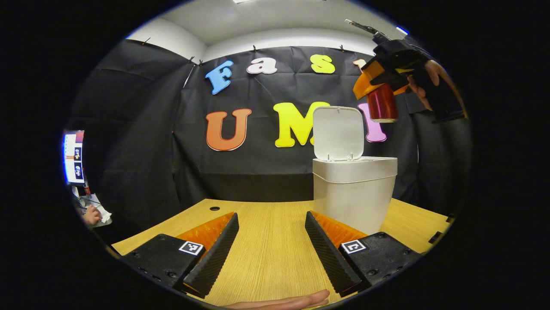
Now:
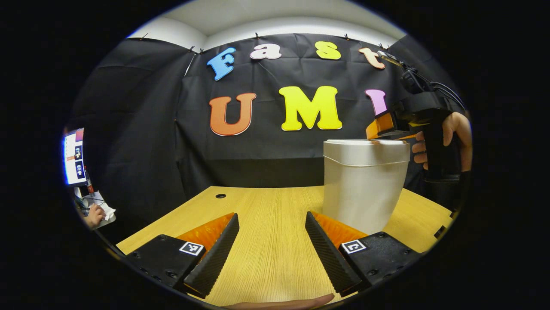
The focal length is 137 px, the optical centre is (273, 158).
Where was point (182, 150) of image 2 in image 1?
[178, 162]
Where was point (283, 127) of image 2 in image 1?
[277, 144]
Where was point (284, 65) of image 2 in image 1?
[279, 80]
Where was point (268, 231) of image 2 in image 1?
[259, 243]
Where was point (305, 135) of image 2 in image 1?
[298, 152]
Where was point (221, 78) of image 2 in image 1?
[218, 92]
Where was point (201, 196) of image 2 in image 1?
[196, 208]
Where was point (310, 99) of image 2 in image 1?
[303, 115]
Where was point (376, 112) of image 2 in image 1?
[368, 126]
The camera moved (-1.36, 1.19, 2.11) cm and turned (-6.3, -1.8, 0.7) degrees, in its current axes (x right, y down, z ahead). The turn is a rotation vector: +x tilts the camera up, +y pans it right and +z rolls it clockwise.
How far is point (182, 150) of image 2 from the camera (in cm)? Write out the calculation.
Same point in image 1: (178, 162)
Lens distortion: too large to triangulate
Depth by eye ≈ 72.0 cm
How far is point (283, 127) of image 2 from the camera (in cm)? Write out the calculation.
Same point in image 1: (277, 144)
Lens distortion: small
With the camera's turn undone = (277, 144) rotated by (6.3, 1.8, -0.7) degrees = (281, 128)
Disparity in x = 281 - 283 = -2 px, too small to triangulate
Depth by eye ≈ 69.7 cm
